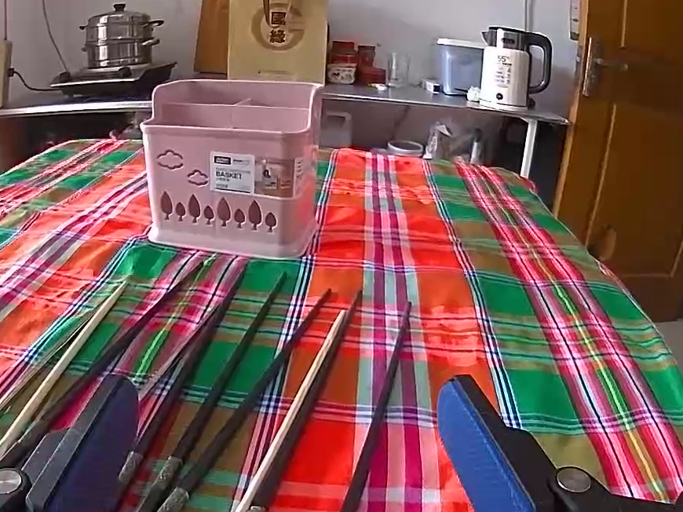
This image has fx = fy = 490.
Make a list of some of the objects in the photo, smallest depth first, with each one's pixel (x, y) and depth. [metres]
- pink plastic basket: [231, 165]; 0.391 m
- electric kettle: [505, 81]; 1.190 m
- stainless steel pot: [119, 37]; 1.416 m

